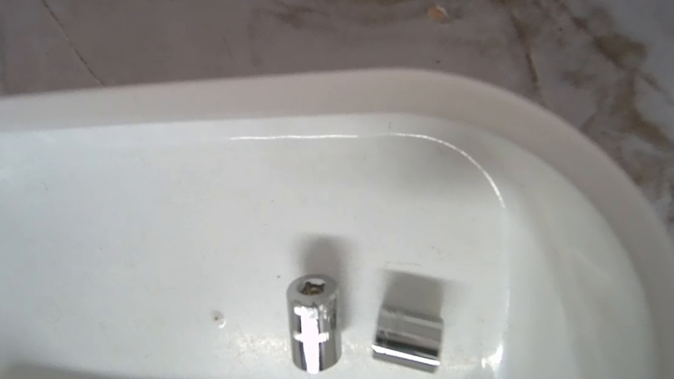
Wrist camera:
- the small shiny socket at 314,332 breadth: 1.7 centimeters.
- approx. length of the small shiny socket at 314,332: 3.7 centimeters.
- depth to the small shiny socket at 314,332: 14.9 centimeters.
